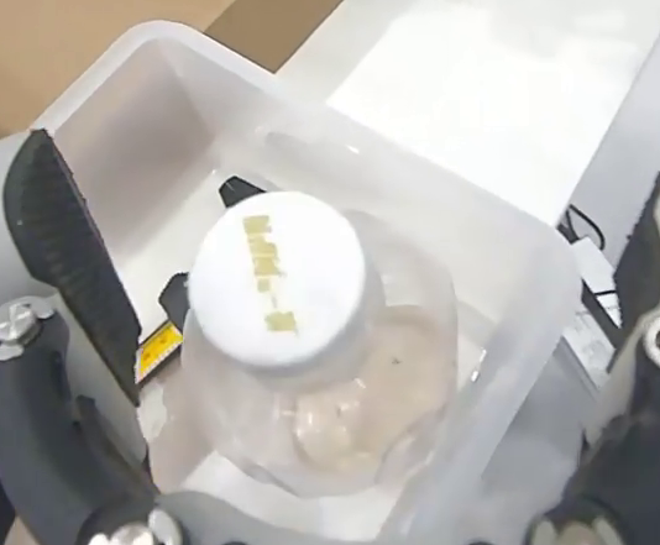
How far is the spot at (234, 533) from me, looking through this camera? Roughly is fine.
Close to 7 centimeters.

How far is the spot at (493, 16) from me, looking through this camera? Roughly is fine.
Close to 32 centimeters.

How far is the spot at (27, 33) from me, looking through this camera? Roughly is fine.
Close to 38 centimeters.

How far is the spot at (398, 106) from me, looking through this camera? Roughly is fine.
Close to 32 centimeters.

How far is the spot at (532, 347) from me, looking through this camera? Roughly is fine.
Close to 18 centimeters.

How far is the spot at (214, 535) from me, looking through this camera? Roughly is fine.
Close to 7 centimeters.

